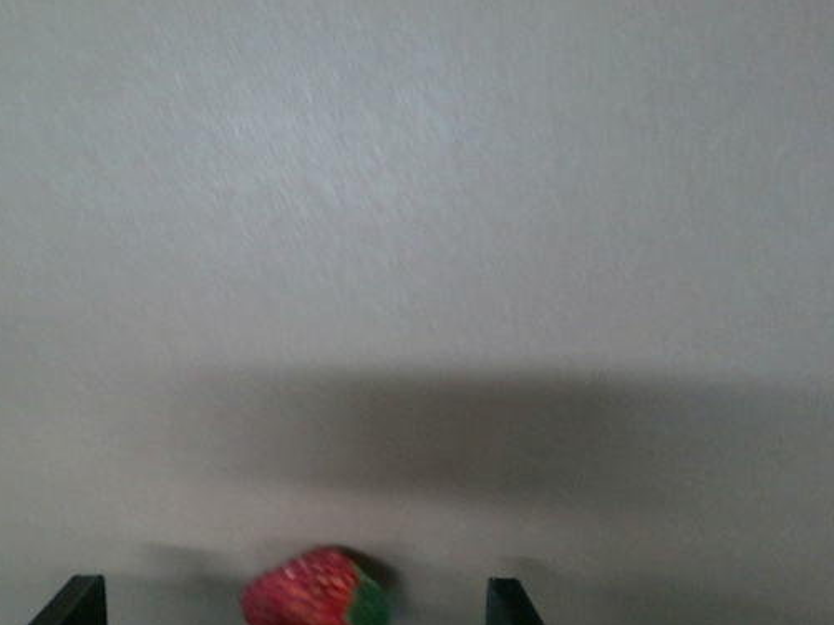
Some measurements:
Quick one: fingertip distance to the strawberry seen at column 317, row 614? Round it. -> 1 centimeter.
